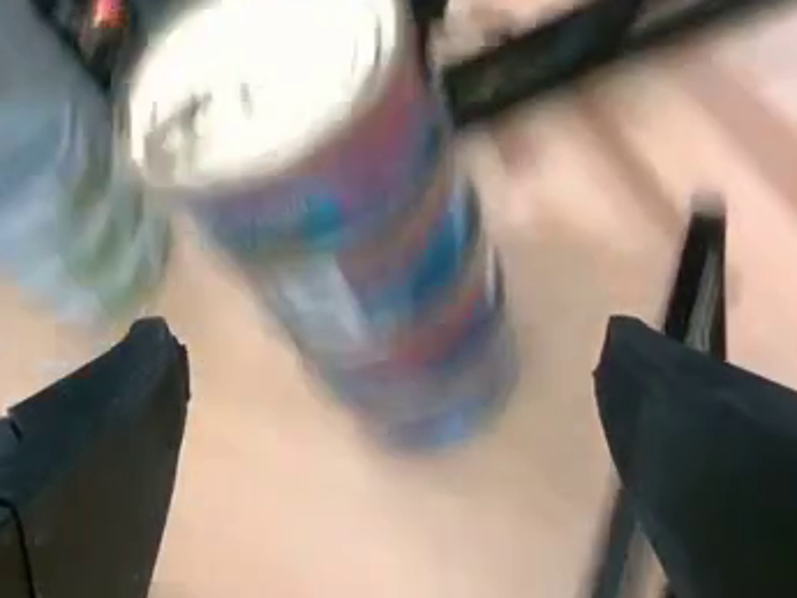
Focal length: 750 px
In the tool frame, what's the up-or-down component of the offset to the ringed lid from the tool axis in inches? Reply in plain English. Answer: The ringed lid is 1.0 inches up.
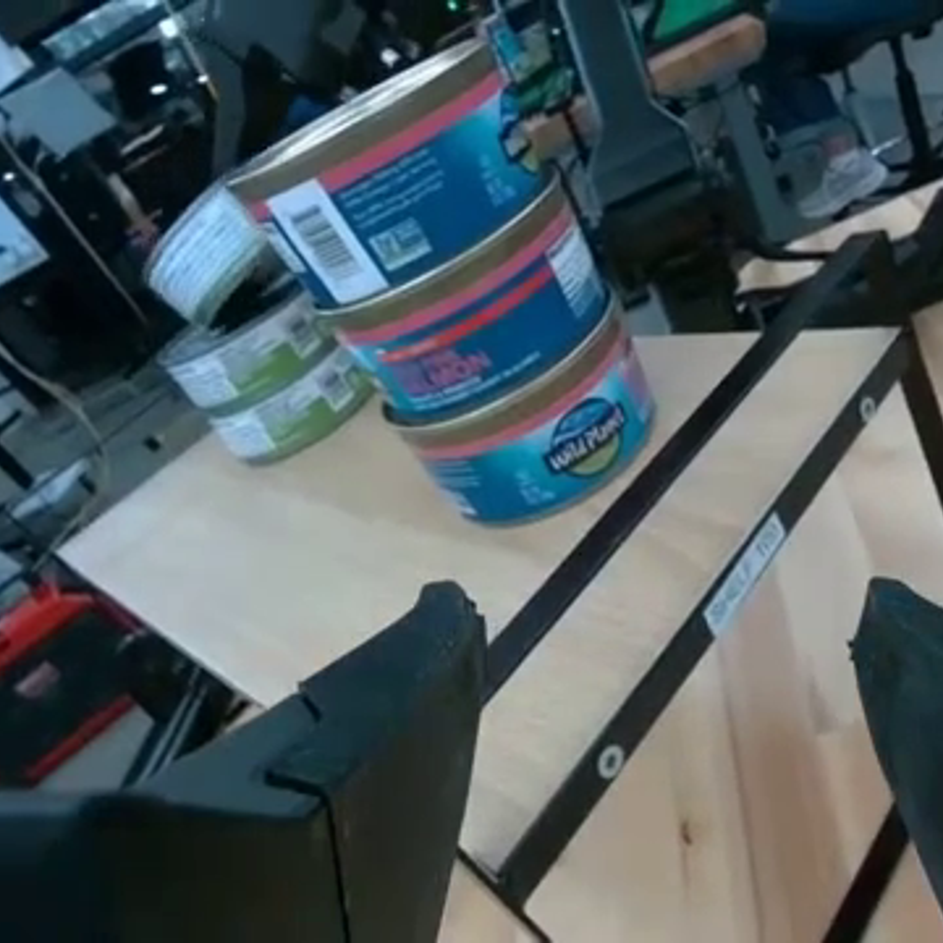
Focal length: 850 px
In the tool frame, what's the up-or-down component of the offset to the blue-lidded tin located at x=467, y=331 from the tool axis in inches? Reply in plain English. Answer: The blue-lidded tin located at x=467, y=331 is 0.5 inches up.
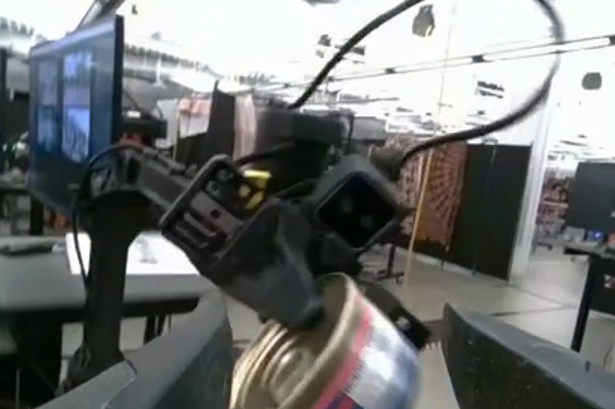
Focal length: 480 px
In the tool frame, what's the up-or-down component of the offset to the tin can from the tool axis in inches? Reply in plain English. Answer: The tin can is 2.5 inches down.
